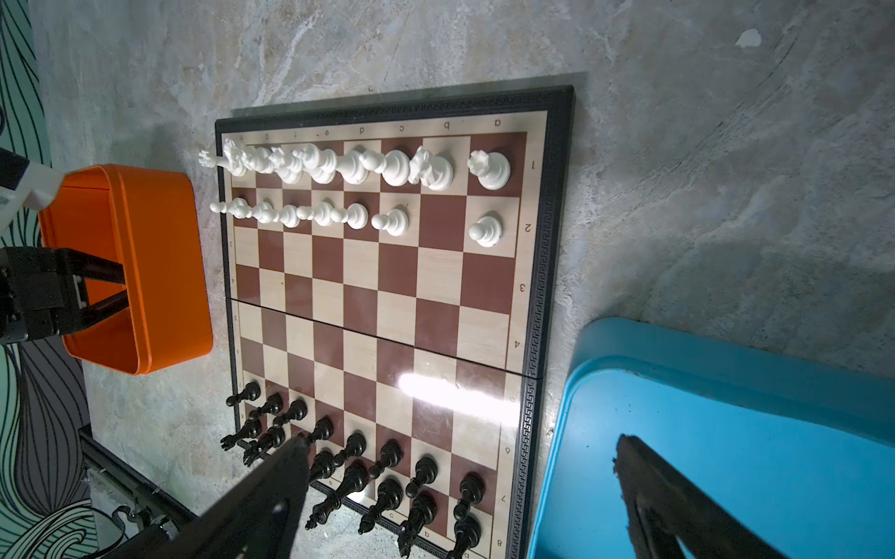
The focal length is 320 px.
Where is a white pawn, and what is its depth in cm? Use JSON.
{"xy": [393, 222], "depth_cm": 19.7}
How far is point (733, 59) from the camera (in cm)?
13.9
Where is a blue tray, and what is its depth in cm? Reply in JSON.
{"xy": [775, 429], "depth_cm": 14.7}
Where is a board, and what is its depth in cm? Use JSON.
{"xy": [396, 330], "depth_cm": 21.5}
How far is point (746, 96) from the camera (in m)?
0.139
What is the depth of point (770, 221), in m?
0.141
